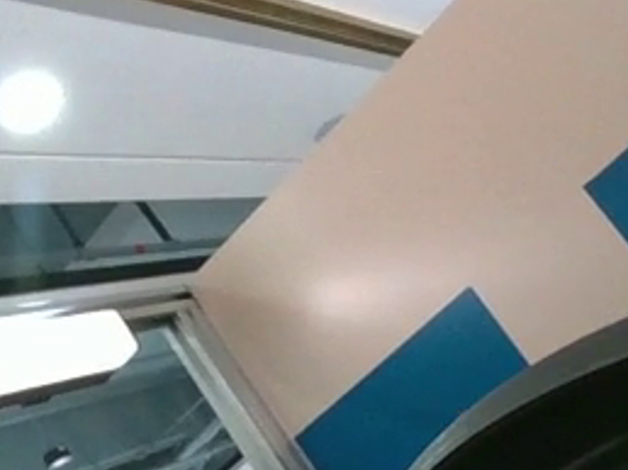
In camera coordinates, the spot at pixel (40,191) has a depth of 276 cm.
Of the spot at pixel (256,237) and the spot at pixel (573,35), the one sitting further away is the spot at pixel (256,237).
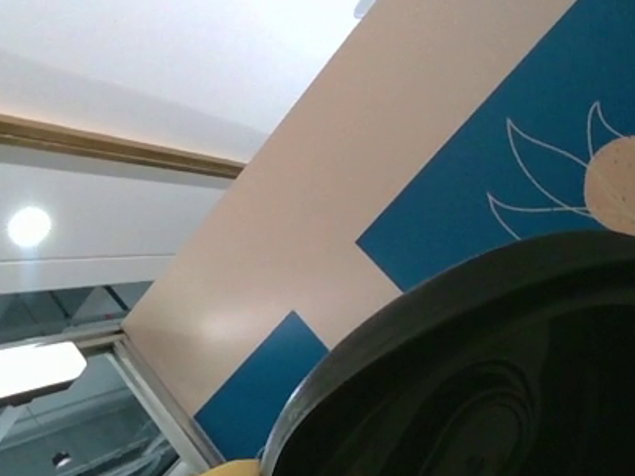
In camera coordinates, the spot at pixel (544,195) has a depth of 70 cm.
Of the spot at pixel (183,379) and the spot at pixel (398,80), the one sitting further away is the spot at pixel (183,379).
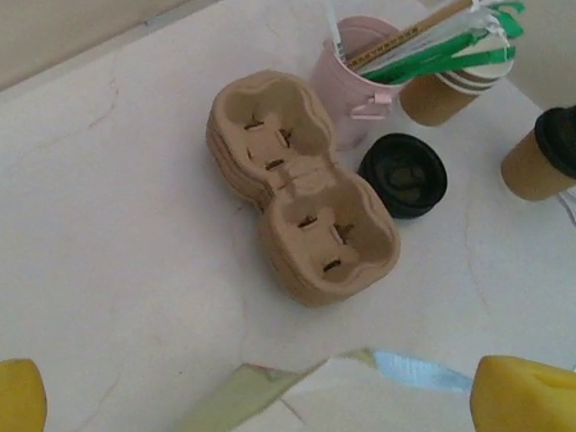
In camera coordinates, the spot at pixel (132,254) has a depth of 45 cm.
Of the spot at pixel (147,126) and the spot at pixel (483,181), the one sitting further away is the spot at pixel (483,181).
